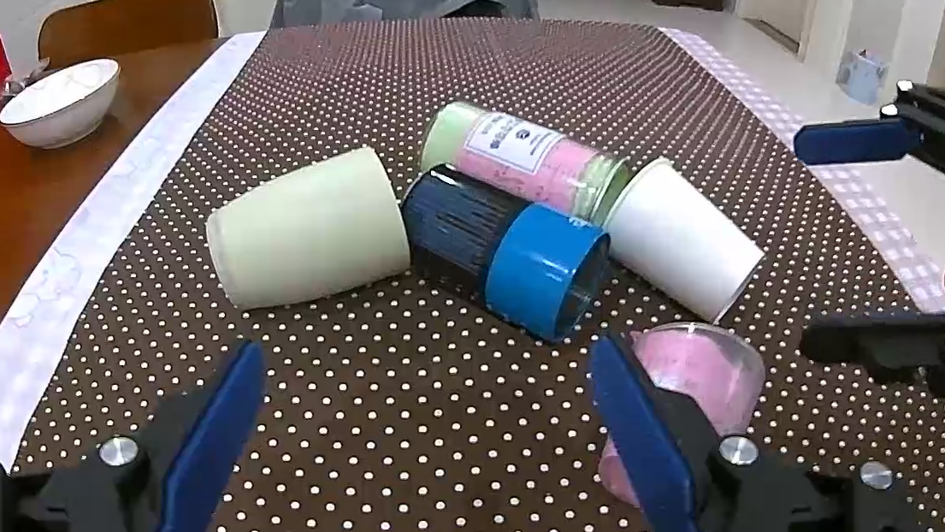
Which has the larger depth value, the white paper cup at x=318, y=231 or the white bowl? The white bowl.
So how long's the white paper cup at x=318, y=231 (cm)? 10.5 centimeters.
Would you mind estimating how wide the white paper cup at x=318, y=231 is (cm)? 7.1 centimeters.
